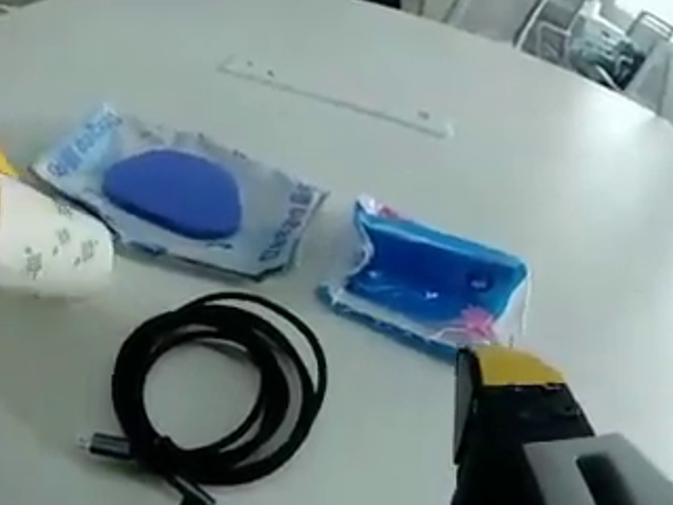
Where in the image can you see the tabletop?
(625, 194)

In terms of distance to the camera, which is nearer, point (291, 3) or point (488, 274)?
point (488, 274)

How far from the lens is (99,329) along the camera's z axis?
0.742 ft

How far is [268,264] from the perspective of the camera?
275mm

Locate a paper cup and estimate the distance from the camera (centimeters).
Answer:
(32,245), 16.2 centimeters

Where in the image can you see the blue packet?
(436, 278)

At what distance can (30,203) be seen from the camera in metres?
0.17

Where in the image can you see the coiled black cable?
[219, 388]

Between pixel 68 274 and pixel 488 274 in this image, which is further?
pixel 488 274

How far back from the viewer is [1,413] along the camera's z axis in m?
0.17

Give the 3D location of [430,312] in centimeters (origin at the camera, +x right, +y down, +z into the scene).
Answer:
(6.3, 4.0, 29.0)

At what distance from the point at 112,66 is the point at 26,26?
23.8 centimetres

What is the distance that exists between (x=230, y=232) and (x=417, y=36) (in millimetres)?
677

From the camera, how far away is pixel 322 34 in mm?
676

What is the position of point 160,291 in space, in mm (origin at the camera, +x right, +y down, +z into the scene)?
(-105, 26, 258)

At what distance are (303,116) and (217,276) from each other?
23.9 cm

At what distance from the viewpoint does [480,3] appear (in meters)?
1.35

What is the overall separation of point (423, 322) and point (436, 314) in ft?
0.04

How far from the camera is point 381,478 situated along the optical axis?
0.699 ft

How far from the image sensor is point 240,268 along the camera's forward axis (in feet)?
0.91

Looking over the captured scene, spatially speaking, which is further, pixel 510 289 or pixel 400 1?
pixel 400 1
